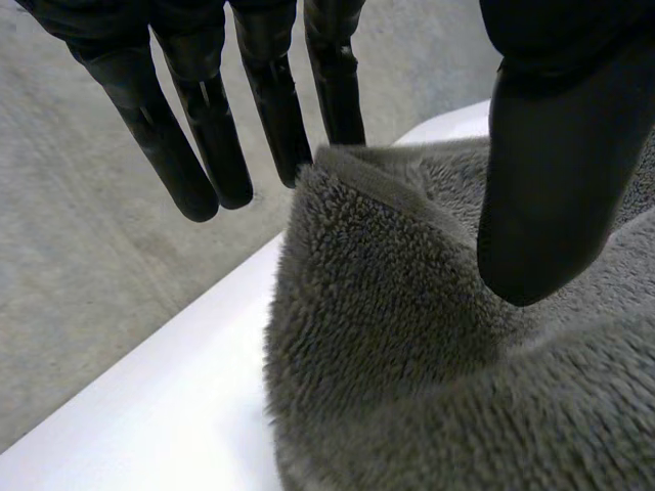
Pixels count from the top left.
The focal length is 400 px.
Give the pixel coordinates of a white table. Answer "not visible" if you can't see it.
154,410
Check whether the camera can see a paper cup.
no
How far back from the lens is the point at 239,388 in cm?
34.5
